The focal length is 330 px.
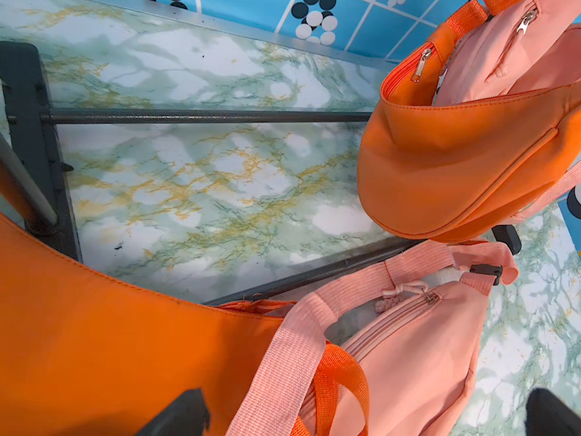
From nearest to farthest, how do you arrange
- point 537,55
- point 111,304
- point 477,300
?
point 111,304, point 537,55, point 477,300

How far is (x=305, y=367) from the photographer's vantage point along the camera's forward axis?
242 millimetres

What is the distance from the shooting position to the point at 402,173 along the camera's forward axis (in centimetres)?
31.8

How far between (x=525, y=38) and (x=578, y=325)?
1.732 ft

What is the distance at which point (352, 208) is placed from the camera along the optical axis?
43.7 cm

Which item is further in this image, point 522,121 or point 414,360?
point 414,360

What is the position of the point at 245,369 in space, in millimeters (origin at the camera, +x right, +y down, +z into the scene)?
(-33, 115, 283)

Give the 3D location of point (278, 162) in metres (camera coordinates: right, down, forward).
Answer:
(-0.010, -0.064, 0.416)

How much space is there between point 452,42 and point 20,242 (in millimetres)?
401

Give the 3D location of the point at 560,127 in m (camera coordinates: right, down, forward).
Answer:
(0.196, -0.062, 0.209)

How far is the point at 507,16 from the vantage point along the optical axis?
0.29 m

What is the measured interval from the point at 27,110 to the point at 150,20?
0.546 ft

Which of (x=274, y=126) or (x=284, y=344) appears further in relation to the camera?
(x=274, y=126)

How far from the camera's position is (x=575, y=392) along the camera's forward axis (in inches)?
18.57

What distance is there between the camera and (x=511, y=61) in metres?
0.31

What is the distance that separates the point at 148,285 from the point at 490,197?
0.30m

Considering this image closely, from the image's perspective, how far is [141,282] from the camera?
323 millimetres

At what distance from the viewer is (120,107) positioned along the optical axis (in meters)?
0.37

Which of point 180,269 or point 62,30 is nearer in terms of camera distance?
point 180,269

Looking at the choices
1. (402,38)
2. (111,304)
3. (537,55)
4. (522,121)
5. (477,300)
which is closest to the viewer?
(522,121)

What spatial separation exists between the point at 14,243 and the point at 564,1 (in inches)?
19.47

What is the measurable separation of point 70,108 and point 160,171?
0.08 meters

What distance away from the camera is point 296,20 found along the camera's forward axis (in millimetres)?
495
